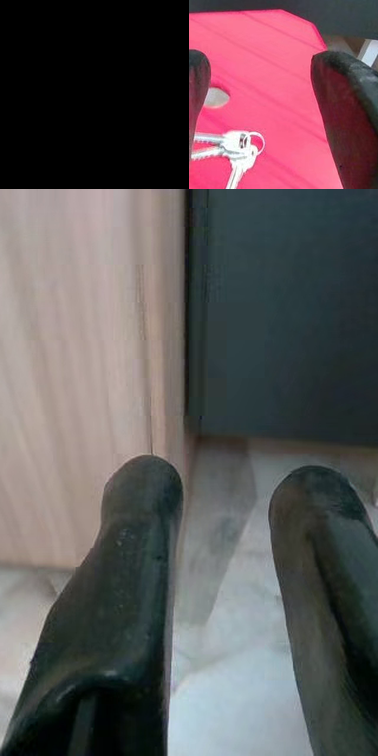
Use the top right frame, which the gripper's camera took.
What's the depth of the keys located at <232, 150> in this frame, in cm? 20.2 centimeters.
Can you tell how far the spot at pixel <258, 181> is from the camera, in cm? 19.1 centimeters.
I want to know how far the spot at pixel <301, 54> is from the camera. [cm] 29.2 centimeters.
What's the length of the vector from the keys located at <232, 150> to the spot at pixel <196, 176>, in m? 0.030 meters.
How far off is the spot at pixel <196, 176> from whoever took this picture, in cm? 18.7 centimeters.
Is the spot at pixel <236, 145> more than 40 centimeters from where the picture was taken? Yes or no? No.
